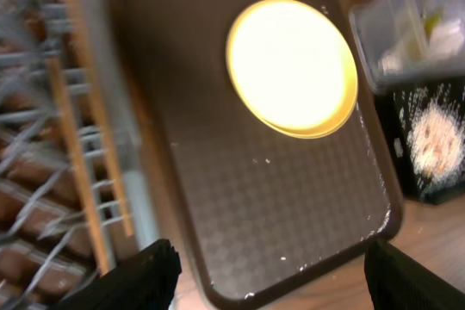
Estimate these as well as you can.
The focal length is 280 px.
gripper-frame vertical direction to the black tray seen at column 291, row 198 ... down
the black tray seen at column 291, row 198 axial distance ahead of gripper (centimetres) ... 21.7
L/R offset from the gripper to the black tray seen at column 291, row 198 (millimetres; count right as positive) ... +30
